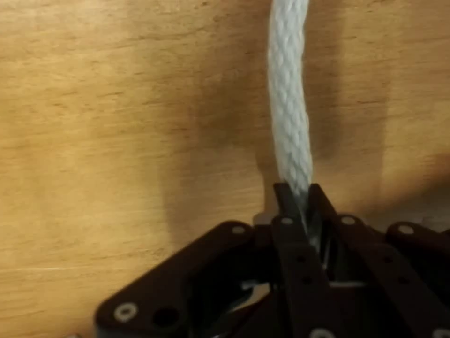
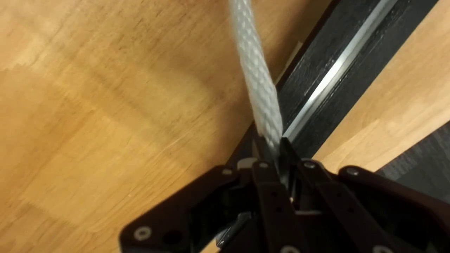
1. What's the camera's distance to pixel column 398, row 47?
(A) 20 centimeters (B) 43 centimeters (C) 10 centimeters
(A)
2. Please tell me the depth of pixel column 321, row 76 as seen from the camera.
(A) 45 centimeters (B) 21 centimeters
(B)
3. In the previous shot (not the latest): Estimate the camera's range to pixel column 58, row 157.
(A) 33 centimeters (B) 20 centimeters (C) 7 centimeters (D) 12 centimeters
(B)
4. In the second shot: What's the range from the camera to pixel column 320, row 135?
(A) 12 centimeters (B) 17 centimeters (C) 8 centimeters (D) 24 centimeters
(D)
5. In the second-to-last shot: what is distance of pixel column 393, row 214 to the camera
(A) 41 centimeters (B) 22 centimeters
(B)
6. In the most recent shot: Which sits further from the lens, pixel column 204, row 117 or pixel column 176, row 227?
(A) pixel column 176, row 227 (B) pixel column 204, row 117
(B)
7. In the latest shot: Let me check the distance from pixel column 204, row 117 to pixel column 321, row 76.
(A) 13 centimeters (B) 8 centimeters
(A)
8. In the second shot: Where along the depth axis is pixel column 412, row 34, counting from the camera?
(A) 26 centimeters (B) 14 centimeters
(A)
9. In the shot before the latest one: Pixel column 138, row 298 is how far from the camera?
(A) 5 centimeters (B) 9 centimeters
(B)
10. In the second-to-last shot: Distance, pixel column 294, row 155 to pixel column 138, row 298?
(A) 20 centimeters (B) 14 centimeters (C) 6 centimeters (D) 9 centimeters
(D)
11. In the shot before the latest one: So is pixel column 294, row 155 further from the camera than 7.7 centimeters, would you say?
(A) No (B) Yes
(B)
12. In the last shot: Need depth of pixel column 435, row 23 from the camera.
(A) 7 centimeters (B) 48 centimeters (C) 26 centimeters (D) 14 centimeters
(C)
